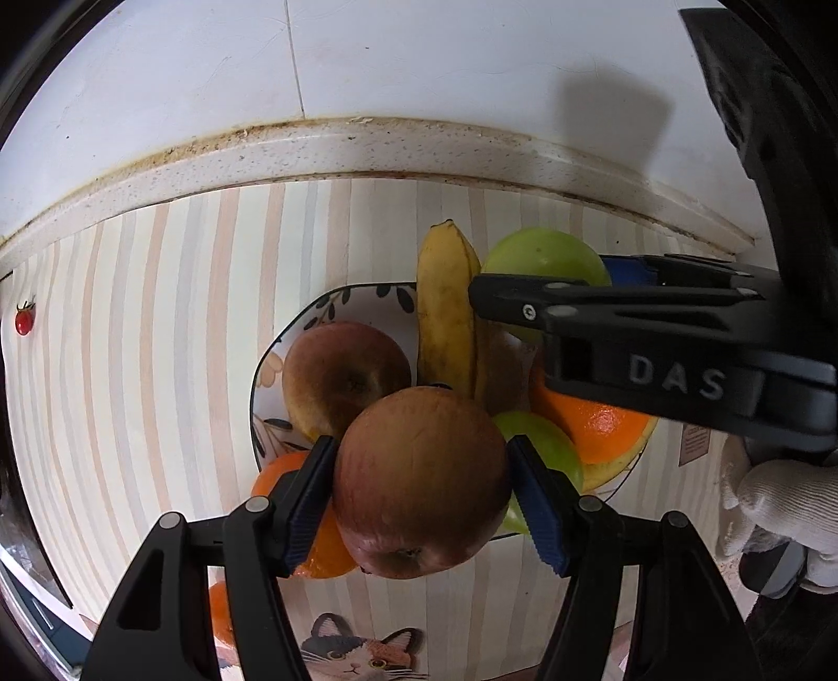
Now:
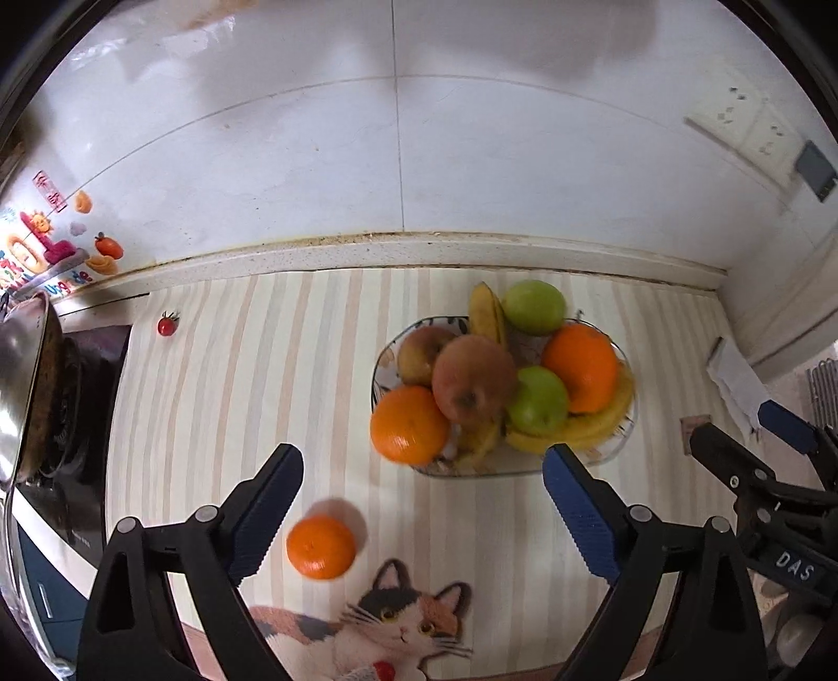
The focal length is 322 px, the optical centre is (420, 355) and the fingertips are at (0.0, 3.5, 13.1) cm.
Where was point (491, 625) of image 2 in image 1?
[446, 655]
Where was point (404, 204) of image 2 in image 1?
[298, 69]
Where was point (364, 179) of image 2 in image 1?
[209, 39]
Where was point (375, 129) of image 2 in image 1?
out of view
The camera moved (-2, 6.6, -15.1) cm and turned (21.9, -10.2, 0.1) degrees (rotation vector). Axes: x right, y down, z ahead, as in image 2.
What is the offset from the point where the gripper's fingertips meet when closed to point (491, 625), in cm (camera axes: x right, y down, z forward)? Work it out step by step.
In image 1: (446, 655)
Lens distortion: too large to triangulate
Estimated depth ~ 22.5 cm
Right of the camera ~ 6.8 cm
Down from the camera ~ 26.2 cm
Offset = (right, down, depth) - fingertips = (6.8, 26.2, 22.5) - (0.0, 3.5, 13.1) = (6.8, 22.7, 9.4) cm
If I closed now, would that point be between the fingertips? no
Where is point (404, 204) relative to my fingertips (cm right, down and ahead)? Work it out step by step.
In image 1: (298, 69)
Lens distortion: too large to triangulate
Estimated depth ~ 30.7 cm
Right of the camera ~ -1.7 cm
Down from the camera ~ -15.6 cm
Offset = (right, down, depth) - fingertips = (-1.7, -15.6, 30.7) - (0.0, 3.5, 13.1) = (-1.7, -19.1, 17.6) cm
If I closed now, would that point be between the fingertips? no
